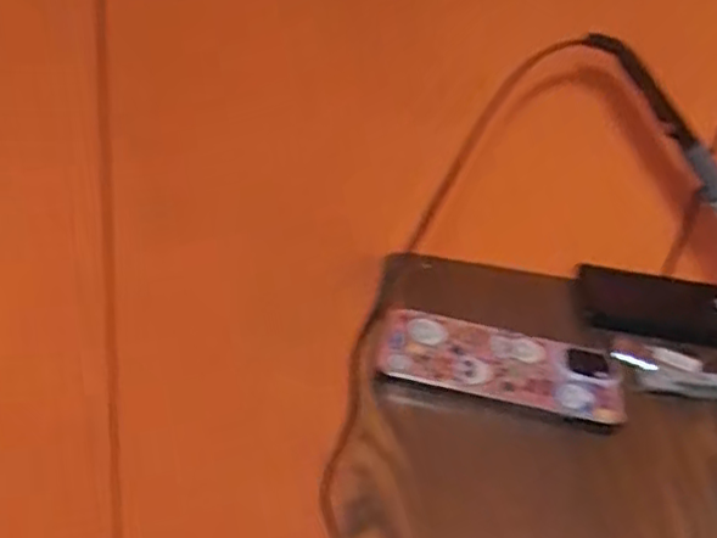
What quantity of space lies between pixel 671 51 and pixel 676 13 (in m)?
0.028

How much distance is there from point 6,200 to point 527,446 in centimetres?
28.9

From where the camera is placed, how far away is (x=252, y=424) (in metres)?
0.739

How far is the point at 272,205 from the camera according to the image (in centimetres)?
48.1

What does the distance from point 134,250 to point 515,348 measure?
26.6cm

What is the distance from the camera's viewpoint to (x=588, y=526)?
36.6 cm

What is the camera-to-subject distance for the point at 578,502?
1.234ft

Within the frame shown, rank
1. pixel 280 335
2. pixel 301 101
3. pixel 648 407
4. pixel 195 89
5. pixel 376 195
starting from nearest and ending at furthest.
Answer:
pixel 195 89
pixel 301 101
pixel 648 407
pixel 376 195
pixel 280 335

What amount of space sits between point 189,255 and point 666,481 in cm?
33.5

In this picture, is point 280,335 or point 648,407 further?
point 280,335

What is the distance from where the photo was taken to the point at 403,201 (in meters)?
0.537

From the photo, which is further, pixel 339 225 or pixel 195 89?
pixel 339 225

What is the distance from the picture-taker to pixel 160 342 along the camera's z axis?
666 millimetres

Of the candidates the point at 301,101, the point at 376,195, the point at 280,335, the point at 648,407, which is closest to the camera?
the point at 301,101

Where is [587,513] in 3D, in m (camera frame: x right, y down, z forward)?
(0.111, 0.118, 0.372)

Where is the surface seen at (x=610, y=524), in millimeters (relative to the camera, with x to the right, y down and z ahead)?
(121, 122, 368)

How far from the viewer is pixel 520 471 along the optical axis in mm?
391

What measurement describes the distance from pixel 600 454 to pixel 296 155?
0.232 metres

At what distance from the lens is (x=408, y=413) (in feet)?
1.433

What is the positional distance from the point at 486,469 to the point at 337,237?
0.687ft

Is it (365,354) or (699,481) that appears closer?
(699,481)

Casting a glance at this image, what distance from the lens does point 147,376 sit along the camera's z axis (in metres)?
0.698

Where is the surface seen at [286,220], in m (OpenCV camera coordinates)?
(-0.047, -0.032, 0.503)
